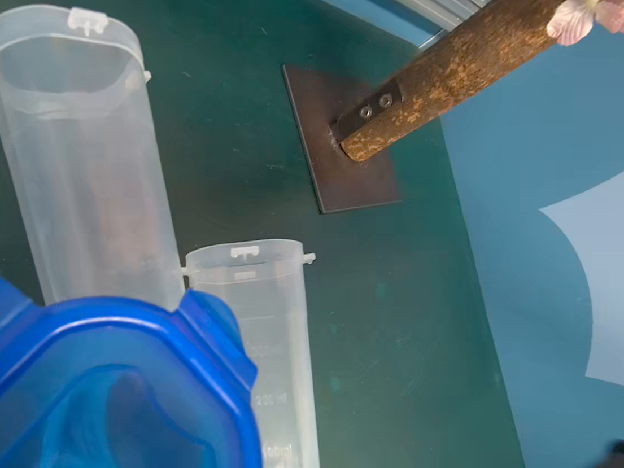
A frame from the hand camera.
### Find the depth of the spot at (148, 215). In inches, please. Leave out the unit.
7.0

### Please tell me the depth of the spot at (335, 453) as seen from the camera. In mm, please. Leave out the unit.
310

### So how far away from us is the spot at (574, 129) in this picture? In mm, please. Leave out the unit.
531

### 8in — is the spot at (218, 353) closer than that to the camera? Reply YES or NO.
YES.

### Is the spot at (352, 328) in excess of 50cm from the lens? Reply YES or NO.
NO.

